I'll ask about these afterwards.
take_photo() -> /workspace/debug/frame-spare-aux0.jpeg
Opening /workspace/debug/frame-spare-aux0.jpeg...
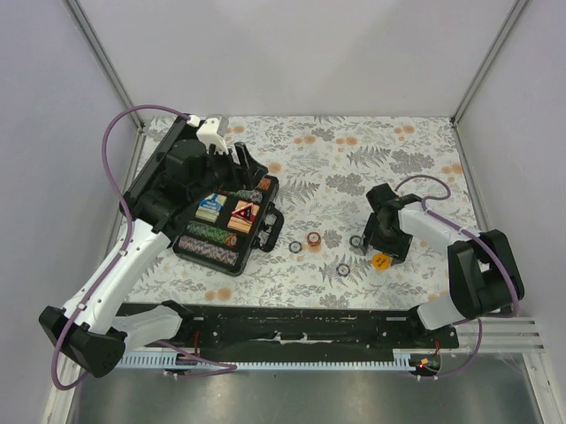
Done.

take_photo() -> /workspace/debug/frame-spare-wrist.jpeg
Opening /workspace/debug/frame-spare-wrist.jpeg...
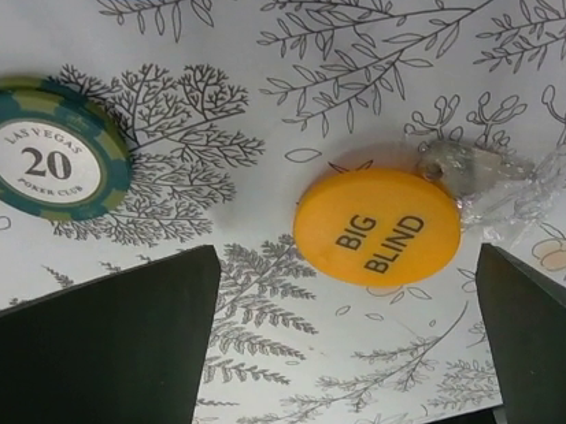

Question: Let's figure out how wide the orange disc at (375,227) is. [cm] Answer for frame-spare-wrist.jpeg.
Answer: I'd put it at 4.8cm.

